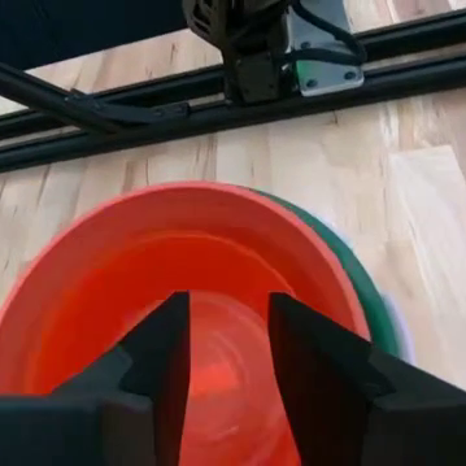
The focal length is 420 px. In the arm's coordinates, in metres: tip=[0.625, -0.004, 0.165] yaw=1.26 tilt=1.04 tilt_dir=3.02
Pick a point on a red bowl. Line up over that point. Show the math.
Red bowl: at (98, 273)
Where the gripper would land: (297, 437)
Gap right in the picture ≈ -0.073 m
Gap up in the picture ≈ 0.055 m
Picture right, in the arm's axes = (cos(yaw), sin(yaw)) = (cos(1.26), sin(1.26)) = (0.306, 0.952)
Picture up, in the arm's axes = (-sin(yaw), cos(yaw)) = (-0.952, 0.306)
Move = gap right · picture right + gap up · picture up = -0.073 · (0.306, 0.952) + 0.055 · (-0.952, 0.306) = (-0.075, -0.053) m
New position = tip + move = (0.625, -0.004) + (-0.075, -0.053) = (0.550, -0.057) m
Length of the move = √((-0.075)² + (-0.053)²) = 0.092 m
Lined up already (within 0.02 m)? 0.092 ≥ 0.02, so no
